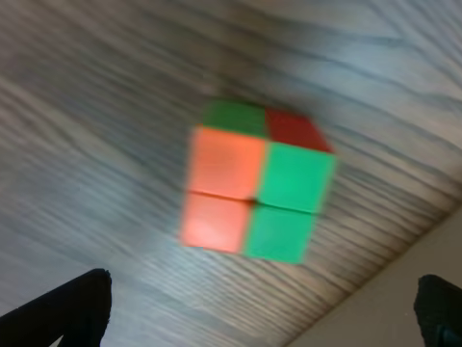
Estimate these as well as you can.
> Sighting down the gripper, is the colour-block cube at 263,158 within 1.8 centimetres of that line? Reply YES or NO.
NO
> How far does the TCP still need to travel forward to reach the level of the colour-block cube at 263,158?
3.2 centimetres.
